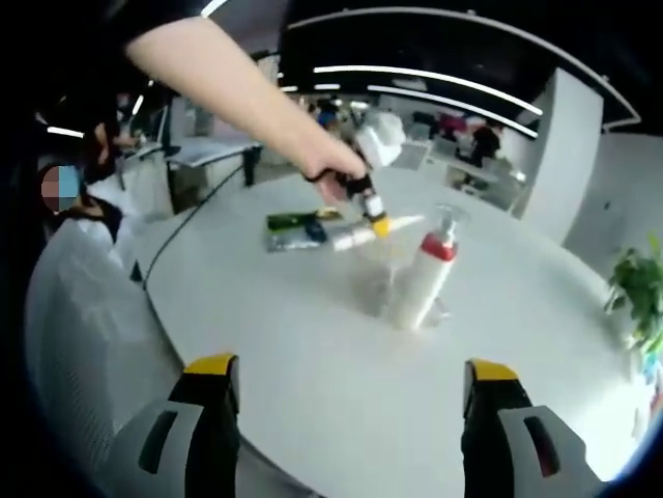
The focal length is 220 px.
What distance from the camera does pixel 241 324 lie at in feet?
0.827

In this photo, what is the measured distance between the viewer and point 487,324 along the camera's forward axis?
0.294 m

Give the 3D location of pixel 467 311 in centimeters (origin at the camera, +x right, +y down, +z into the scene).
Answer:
(20.3, 8.5, 31.4)

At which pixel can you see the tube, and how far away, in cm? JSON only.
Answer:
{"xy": [357, 238], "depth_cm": 36.6}

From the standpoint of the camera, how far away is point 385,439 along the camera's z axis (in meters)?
0.161

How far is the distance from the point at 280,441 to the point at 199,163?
2.135 ft

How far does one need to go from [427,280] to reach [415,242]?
260mm

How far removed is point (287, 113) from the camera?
0.201 m

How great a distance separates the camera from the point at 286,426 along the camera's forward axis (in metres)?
0.162

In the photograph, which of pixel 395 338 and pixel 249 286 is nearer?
pixel 395 338

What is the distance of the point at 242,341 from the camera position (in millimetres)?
232

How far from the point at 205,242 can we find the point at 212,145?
474mm

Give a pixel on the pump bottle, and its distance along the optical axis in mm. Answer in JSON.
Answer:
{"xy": [423, 279], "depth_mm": 230}

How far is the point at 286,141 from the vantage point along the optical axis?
0.219 m

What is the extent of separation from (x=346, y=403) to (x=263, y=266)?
9.69 inches

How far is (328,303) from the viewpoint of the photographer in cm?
30.2

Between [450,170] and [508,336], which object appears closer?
[508,336]

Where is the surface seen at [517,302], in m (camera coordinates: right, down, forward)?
(0.355, 0.087, 0.343)

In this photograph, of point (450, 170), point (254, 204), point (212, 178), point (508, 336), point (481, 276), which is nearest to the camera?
point (508, 336)
